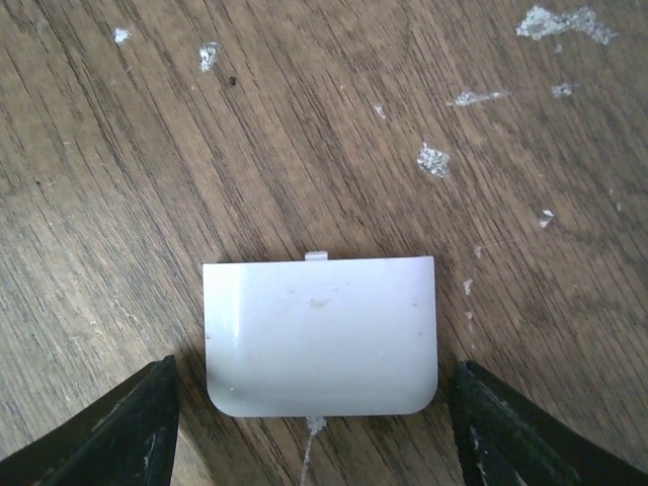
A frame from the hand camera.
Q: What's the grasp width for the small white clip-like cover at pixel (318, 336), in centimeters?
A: 3.7 centimeters
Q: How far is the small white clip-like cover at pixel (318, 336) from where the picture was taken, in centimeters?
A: 8.8 centimeters
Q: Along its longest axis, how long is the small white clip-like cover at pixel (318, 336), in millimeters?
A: 53 millimeters
